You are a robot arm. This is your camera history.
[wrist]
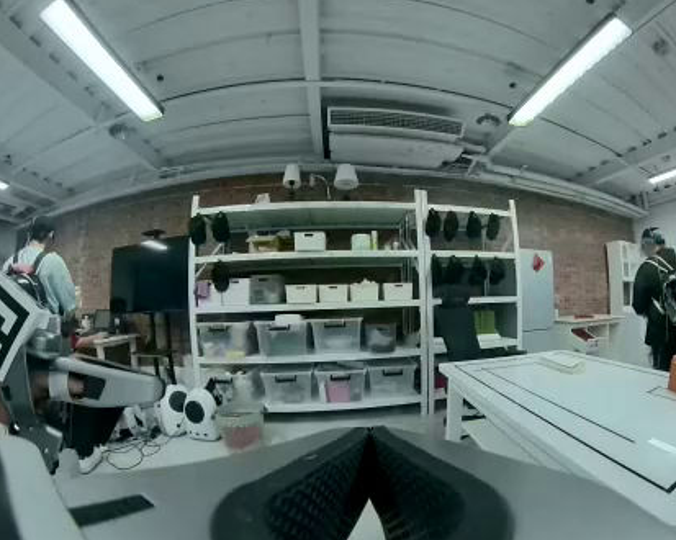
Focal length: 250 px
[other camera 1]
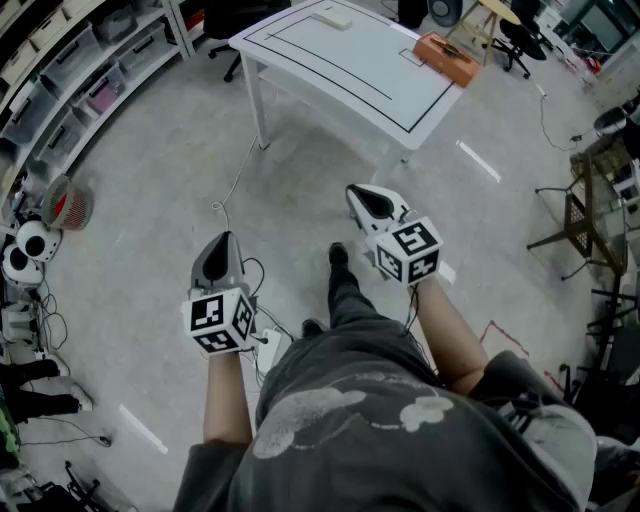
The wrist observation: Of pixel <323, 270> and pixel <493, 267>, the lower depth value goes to pixel <493, 267>.
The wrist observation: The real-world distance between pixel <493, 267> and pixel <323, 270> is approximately 6 feet.
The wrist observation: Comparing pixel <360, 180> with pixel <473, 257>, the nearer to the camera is pixel <473, 257>.
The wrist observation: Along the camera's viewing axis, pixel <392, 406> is 7 feet out.
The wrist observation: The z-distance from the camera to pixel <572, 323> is 7 feet.
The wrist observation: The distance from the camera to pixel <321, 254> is 7 feet.
